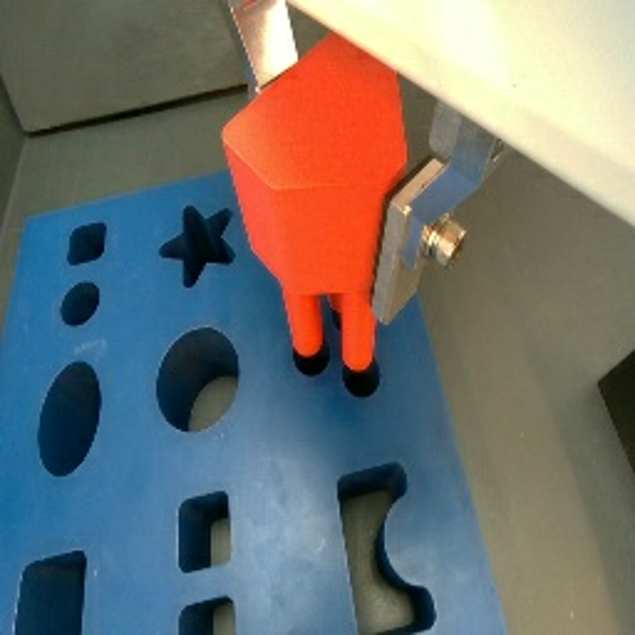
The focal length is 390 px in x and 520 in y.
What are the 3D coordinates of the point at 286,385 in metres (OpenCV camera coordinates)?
(-0.012, 0.024, 0.194)

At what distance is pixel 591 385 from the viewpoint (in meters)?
0.234

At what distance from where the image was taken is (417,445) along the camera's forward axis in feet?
0.586

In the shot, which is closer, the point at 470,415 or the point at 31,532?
the point at 31,532

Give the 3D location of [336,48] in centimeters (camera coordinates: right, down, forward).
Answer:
(0.9, -7.1, 13.5)

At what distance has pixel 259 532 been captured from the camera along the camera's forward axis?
0.169m

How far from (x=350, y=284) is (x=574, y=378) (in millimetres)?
184

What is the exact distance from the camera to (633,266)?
263mm

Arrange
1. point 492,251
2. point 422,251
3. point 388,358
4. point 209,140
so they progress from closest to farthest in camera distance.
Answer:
point 422,251
point 388,358
point 492,251
point 209,140

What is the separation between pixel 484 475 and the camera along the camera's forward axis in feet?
0.720

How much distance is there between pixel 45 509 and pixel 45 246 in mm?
123

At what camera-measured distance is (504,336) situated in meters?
0.250

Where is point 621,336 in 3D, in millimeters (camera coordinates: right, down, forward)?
(198, 8, 245)

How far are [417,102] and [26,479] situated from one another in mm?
340

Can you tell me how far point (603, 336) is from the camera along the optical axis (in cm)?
24.5

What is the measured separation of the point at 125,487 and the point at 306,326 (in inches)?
4.06

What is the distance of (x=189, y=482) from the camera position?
0.589ft

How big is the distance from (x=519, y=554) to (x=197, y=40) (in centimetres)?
37.1

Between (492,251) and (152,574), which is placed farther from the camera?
(492,251)

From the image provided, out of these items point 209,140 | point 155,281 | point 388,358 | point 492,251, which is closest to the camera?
point 388,358

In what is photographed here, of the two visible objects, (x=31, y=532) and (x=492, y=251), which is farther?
(x=492, y=251)

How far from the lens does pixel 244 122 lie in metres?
0.123

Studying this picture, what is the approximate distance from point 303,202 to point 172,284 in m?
0.133
